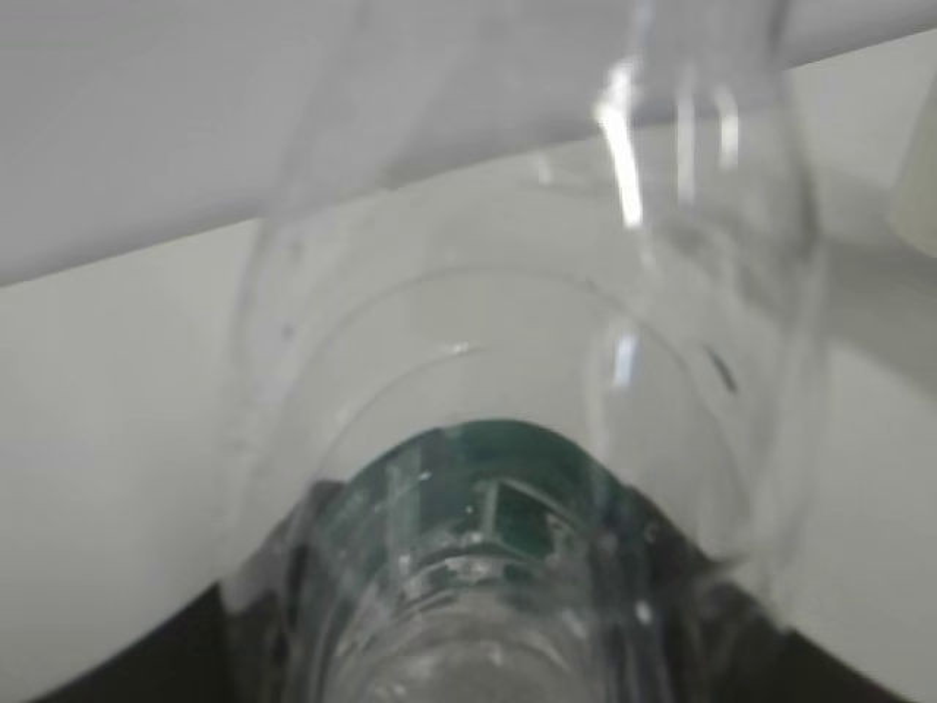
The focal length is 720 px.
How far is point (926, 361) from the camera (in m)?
0.28
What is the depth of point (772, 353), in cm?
27.4
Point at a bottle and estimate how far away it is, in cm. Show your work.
Pixel: (529, 340)
Opposite edges: (234, 351), (822, 351)
Size in the image = 822 − 234 = 588 px
Real size ≈ 21.8 cm
Depth = focal length × real size / size in the image = 720 × 21.8 / 588 = 26.7 cm
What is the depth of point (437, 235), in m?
0.33
